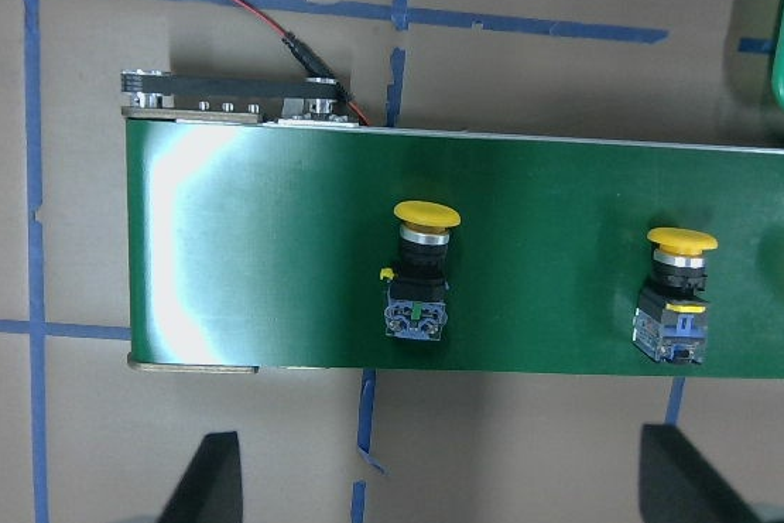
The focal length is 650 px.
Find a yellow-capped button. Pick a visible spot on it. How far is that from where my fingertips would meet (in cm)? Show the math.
Where the fingertips would meet: at (434, 442), depth ≈ 16.0 cm
Yellow-capped button: at (677, 241), depth ≈ 38.4 cm
Ahead = object depth − fingertip depth = 38.4 − 16.0 = 22.4 cm
Right of the fingertips ≈ 15.9 cm
Down from the fingertips ≈ -3.8 cm
Straight-line distance = √(ahead² + right² + down²) = √(22.4² + 15.9² + (-3.8)²) = 27.7 cm
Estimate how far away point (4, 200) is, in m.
0.45
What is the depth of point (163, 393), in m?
0.48
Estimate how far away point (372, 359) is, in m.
0.41
